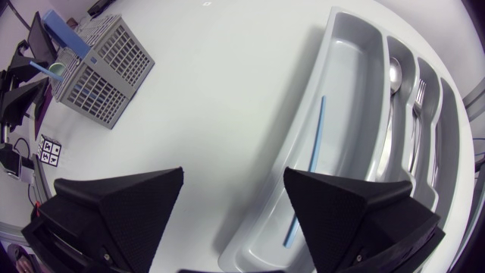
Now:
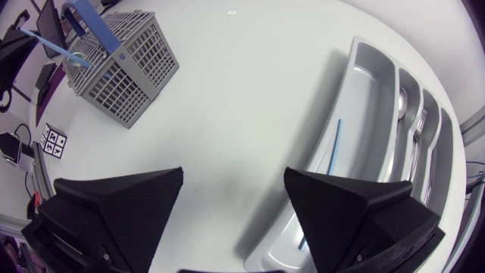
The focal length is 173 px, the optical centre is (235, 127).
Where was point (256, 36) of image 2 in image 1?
[230, 22]
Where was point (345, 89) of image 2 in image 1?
[321, 60]
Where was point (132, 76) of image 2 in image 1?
[106, 77]
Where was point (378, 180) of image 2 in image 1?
[371, 161]
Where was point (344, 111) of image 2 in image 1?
[326, 87]
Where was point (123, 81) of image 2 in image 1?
[98, 83]
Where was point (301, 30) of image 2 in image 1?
[278, 11]
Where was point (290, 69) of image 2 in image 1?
[265, 50]
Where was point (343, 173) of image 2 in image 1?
[332, 154]
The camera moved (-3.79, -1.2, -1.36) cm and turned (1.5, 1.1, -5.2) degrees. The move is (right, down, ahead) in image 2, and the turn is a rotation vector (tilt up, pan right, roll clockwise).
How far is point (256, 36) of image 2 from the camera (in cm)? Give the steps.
Match in image 1: (230, 22)
Lens distortion: too large to triangulate
Estimated depth ≈ 29.4 cm
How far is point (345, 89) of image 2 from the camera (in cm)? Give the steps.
Match in image 1: (321, 60)
Lens distortion: too large to triangulate
Estimated depth ≈ 16.9 cm
